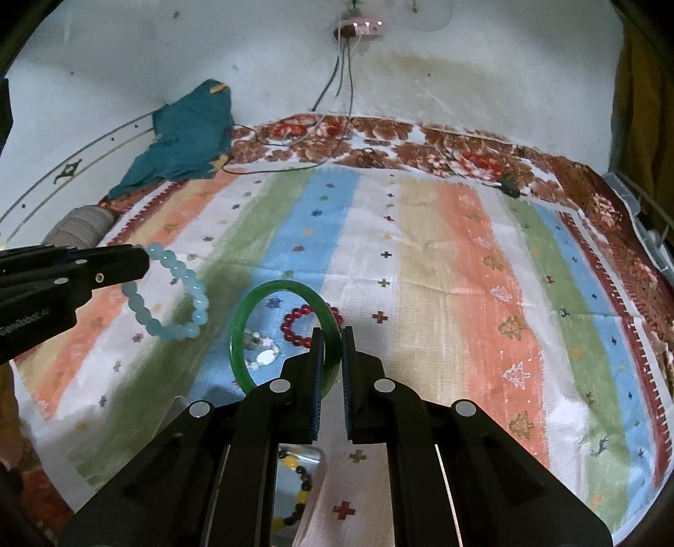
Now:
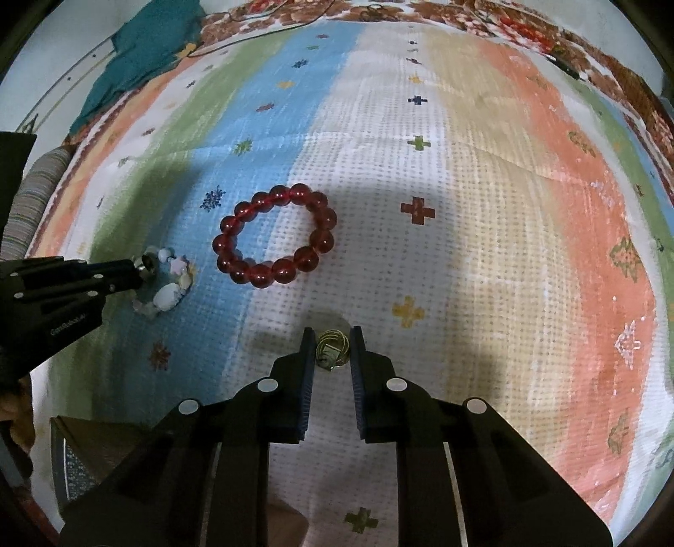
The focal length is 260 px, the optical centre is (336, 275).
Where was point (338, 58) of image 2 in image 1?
[341, 213]
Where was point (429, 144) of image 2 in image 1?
[388, 283]
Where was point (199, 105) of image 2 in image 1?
[249, 231]
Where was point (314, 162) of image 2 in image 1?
[330, 291]
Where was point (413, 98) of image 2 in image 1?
[383, 253]
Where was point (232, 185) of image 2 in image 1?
[286, 297]
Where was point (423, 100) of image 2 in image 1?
[389, 254]
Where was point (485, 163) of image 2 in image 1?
[416, 292]
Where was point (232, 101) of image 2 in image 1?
[274, 236]
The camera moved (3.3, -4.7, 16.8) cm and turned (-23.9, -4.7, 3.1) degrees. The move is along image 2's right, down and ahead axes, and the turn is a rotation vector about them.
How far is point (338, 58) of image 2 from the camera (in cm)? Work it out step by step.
Match in image 1: (341, 213)
Lens distortion: too large to triangulate
Estimated depth ≈ 23.8 cm
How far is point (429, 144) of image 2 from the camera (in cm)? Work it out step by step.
Match in image 1: (388, 283)
Lens distortion: too large to triangulate
Estimated depth ≈ 15.8 cm
